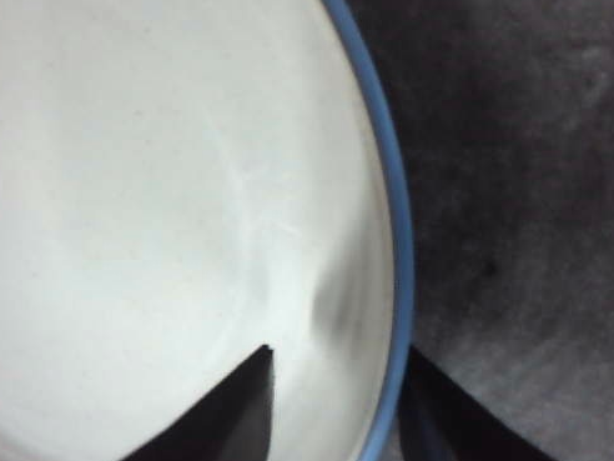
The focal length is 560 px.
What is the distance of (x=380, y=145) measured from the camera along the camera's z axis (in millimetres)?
124

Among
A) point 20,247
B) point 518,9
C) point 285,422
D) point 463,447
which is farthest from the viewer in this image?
point 20,247

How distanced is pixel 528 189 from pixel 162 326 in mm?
102

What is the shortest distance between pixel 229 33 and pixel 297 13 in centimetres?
1.8

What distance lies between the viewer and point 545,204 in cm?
11.9

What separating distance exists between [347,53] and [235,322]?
74 mm

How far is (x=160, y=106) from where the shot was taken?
0.470 feet

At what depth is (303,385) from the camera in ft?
0.471

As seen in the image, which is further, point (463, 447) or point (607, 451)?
point (607, 451)

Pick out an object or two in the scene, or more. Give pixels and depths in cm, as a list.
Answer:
- white plate (110, 180): 15.6 cm

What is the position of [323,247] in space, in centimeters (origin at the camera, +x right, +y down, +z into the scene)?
(0.4, 0.4, 13.3)

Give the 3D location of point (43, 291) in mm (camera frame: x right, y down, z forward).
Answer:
(-78, 18, 172)

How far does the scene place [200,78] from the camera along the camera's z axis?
136mm

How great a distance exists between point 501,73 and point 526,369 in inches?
2.64

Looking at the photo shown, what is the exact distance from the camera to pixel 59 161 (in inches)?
6.31

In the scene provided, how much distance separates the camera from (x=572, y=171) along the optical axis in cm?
11.6

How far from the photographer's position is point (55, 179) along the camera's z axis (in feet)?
0.532

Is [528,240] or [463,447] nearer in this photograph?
[463,447]
